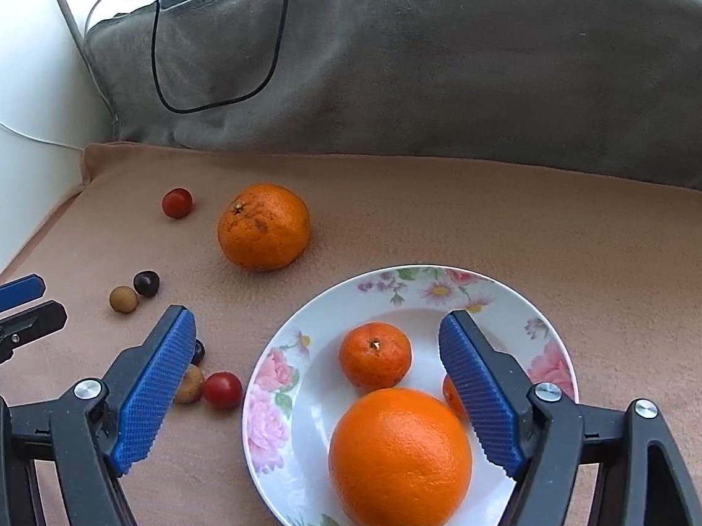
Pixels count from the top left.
(1) Which way in the image should the large mandarin at pixel (264, 226) be dragged so it ends up nearer the dark fruit at pixel (146, 284), right or left?
Solution: left
(2) Is the floral plate at pixel (498, 299) closer to the image's right edge than to its left edge?
Solution: yes
(3) After mirroring the image left-to-right, is the dark fruit at pixel (146, 284) on the left or right side?
Solution: right
